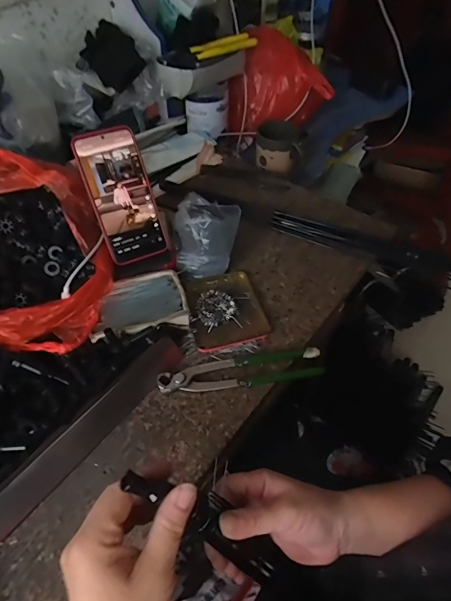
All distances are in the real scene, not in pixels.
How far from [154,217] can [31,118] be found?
11.60 inches

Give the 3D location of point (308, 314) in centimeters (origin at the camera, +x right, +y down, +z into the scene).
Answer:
(11.4, 2.0, 54.1)

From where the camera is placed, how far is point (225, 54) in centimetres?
79.7

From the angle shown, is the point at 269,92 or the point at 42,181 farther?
the point at 269,92

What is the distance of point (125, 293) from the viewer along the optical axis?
53.5cm

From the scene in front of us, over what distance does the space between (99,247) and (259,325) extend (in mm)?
233

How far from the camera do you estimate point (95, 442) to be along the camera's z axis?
43.0 cm

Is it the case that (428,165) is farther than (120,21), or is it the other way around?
(428,165)

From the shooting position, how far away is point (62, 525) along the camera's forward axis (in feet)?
1.252

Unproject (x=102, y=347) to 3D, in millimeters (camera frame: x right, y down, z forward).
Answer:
(-150, 58, 479)

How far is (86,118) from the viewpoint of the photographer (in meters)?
0.686

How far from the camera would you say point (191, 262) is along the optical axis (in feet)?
1.862

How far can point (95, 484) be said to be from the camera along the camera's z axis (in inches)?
16.06

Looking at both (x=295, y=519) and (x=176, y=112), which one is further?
(x=176, y=112)

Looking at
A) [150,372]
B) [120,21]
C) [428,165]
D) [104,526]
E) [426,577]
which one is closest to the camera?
[104,526]

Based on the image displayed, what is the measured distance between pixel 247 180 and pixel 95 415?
504mm

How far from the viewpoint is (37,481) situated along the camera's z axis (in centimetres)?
39.7

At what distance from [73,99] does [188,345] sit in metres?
0.467

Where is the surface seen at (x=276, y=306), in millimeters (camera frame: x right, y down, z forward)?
(72, 8, 552)

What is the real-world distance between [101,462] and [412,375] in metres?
1.153

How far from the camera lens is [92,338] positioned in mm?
480

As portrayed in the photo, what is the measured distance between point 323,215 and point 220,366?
0.358 m

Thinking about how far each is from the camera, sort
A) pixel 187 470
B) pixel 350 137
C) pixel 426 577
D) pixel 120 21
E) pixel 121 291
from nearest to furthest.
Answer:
pixel 426 577, pixel 187 470, pixel 121 291, pixel 120 21, pixel 350 137
